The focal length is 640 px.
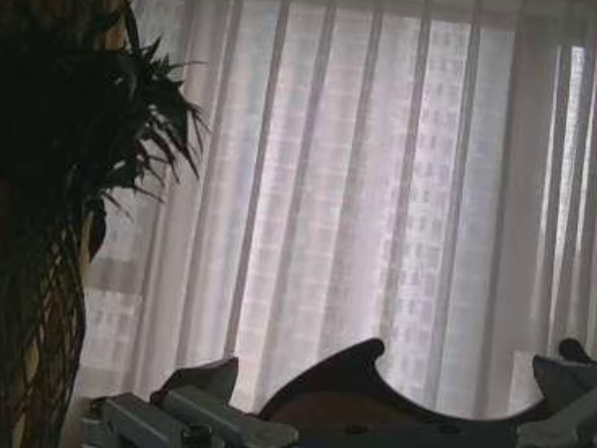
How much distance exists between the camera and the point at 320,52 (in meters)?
2.53

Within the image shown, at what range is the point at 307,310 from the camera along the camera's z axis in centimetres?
241.5

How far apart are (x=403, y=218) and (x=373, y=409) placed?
875 mm

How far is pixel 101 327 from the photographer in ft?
8.27

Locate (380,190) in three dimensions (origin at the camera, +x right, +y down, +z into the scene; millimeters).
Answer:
(316, -128, 2437)

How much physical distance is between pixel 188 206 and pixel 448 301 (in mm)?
1061

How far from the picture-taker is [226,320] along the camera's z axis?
2449mm

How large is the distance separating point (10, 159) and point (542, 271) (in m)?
1.81

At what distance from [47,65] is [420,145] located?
1347mm

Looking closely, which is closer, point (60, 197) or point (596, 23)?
point (60, 197)

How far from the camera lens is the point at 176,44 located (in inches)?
103.11

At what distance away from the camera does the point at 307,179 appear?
8.124ft

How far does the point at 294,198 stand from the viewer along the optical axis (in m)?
2.47

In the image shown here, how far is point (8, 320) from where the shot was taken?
180.1cm

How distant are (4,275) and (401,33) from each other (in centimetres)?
165.9

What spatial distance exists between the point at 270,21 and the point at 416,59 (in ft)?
1.98

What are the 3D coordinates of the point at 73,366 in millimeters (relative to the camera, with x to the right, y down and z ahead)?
(-622, 395, 1832)

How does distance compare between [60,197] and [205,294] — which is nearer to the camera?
[60,197]

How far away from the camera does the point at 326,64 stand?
2.52 m

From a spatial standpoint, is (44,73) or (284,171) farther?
(284,171)

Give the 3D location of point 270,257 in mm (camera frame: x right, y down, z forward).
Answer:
(-105, 127, 2458)
